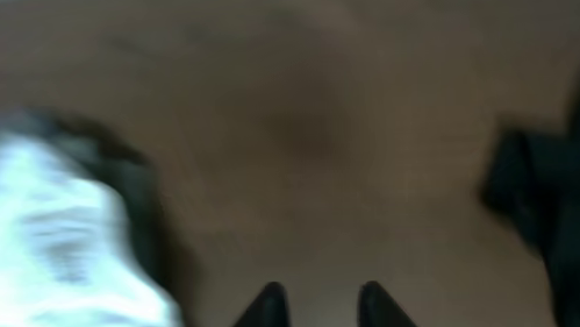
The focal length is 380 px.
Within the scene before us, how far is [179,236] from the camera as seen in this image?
1.239 feet

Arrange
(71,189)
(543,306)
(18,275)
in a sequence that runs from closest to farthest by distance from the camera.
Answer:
(18,275) < (71,189) < (543,306)

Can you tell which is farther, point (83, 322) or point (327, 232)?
point (327, 232)

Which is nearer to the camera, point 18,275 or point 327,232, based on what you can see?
point 18,275

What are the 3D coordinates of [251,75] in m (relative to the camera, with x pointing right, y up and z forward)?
(-0.042, 0.098, 0.427)

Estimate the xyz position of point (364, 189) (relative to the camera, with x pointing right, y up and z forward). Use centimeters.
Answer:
(7.7, -2.6, 38.6)

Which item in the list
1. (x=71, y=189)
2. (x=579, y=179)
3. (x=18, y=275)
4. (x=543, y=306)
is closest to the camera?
(x=18, y=275)

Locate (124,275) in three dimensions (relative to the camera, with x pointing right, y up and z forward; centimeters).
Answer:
(-11.7, -8.0, 27.8)

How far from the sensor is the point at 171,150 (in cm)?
40.3

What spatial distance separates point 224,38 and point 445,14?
0.874 feet

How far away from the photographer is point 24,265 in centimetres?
26.9

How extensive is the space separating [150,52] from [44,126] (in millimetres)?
133

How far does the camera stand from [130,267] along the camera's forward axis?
31.2cm

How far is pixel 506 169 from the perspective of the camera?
1.264ft

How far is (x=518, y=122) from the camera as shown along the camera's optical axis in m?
0.40

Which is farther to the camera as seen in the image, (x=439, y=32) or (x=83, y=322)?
(x=439, y=32)

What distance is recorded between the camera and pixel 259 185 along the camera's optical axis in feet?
1.28

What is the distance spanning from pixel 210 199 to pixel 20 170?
15.4 cm

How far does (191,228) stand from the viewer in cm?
38.0

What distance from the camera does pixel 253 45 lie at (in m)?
0.44

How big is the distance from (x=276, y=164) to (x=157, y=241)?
13.7 cm

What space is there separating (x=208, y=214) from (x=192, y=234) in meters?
0.02

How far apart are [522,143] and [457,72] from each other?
108mm
